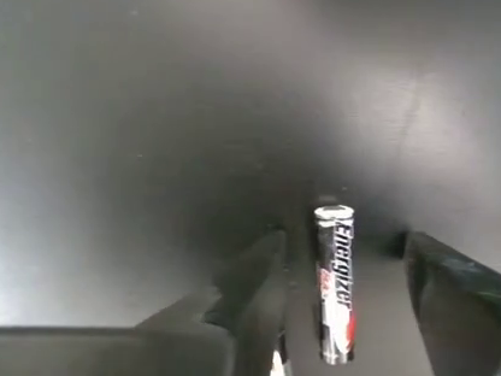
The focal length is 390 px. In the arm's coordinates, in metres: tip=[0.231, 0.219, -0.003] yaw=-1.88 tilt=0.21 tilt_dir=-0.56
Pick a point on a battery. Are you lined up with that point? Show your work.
Battery: pixel (334, 216)
Going straight down, the gripper lands at: (343, 248)
Gap right in the image ~ -0.003 m
Gap up in the image ~ 0.010 m
Image right, in the arm's axes = (cos(yaw), sin(yaw)) = (cos(-1.88), sin(-1.88)) = (-0.304, -0.953)
Image up, in the arm's axes = (-sin(yaw), cos(yaw)) = (0.953, -0.304)
Move = gap right * image right + gap up * image up = -0.003 * (-0.304, -0.953) + 0.010 * (0.953, -0.304) = (0.010, 0.000) m
Target = tip + move = (0.231, 0.219) + (0.010, 0.000) = (0.241, 0.219) m
Length of the move = sqrt(0.010**2 + 0.000**2) = 0.010 m
Lined up (within 0.02 m)? 0.010 < 0.02, so yes
